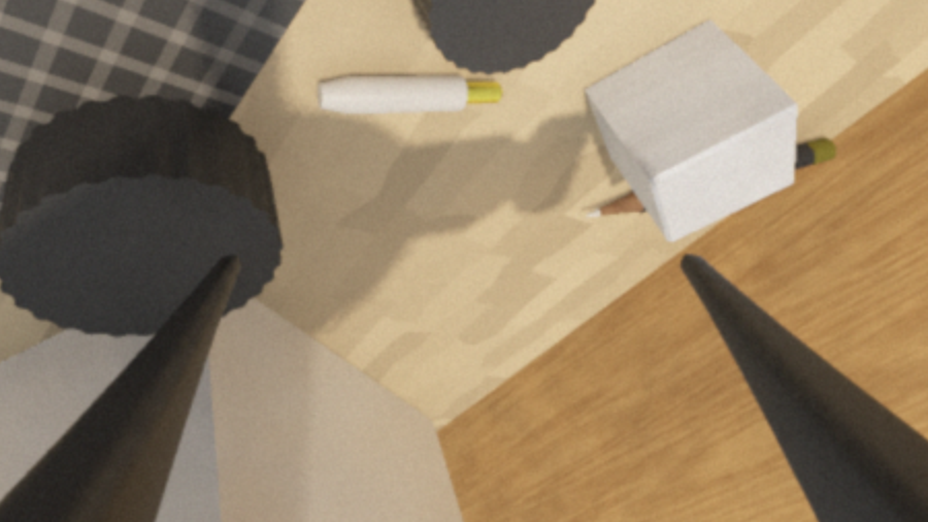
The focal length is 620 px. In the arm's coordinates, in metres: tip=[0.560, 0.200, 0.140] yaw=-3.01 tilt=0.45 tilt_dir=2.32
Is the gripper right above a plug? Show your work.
Plug: at (405, 93)
Spot straight below the gripper: (396, 108)
Offset right in the image ≈ -0.001 m
Offset up in the image ≈ 0.011 m
Image right, in the arm's axes = (cos(yaw), sin(yaw)) = (cos(-3.01), sin(-3.01)) = (-0.991, -0.131)
Image up, in the arm's axes = (-sin(yaw), cos(yaw)) = (0.131, -0.991)
Move = offset right · image right + offset up · image up = -0.001 · (-0.991, -0.131) + 0.011 · (0.131, -0.991) = (0.002, -0.011) m
Goal = tip + move = (0.560, 0.200) + (0.002, -0.011) = (0.562, 0.189) m
Length of the move = √(0.002² + (-0.011)²) = 0.011 m
Lined up (within 0.02 m)? 0.011 < 0.02, so yes
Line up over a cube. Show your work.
Cube: at (696, 131)
Spot straight below the gripper: (396, 108)
Offset right in the image ≈ 0.067 m
Offset up in the image ≈ 0.000 m
Image right, in the arm's axes = (cos(yaw), sin(yaw)) = (cos(-3.01), sin(-3.01)) = (-0.991, -0.131)
Image up, in the arm's axes = (-sin(yaw), cos(yaw)) = (0.131, -0.991)
Move = offset right · image right + offset up · image up = 0.067 · (-0.991, -0.131) + 0.000 · (0.131, -0.991) = (-0.066, -0.009) m
Goal = tip + move = (0.560, 0.200) + (-0.066, -0.009) = (0.494, 0.191) m
Length of the move = √((-0.066)² + (-0.009)²) = 0.067 m
Lined up before moving (within 0.02 m)? 0.067 ≥ 0.02, so no
